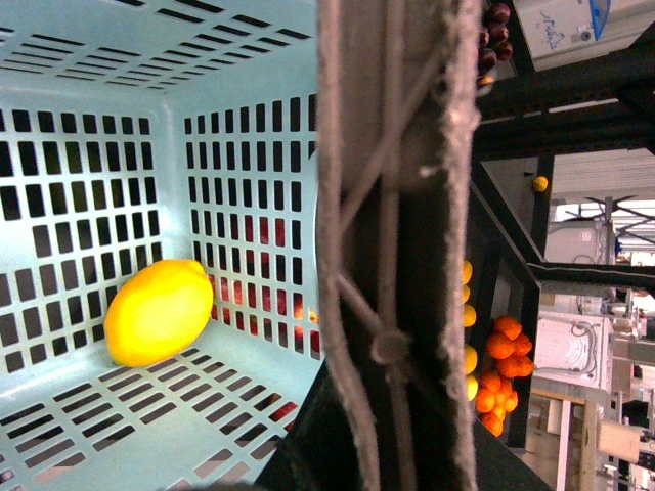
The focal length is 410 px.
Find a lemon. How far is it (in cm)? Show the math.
Position in the image: (158, 311)
Edges: (107, 340), (211, 283)
Size in pixels = √((211 − 107)² + (340 − 283)²) = 119 px
True size ≈ 8.3 cm
Depth = focal length × true size ÷ size in pixels = 410 × 8.3 ÷ 119 = 28.6 cm
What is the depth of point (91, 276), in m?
0.288
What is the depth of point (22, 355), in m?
0.263
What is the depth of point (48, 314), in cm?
27.1
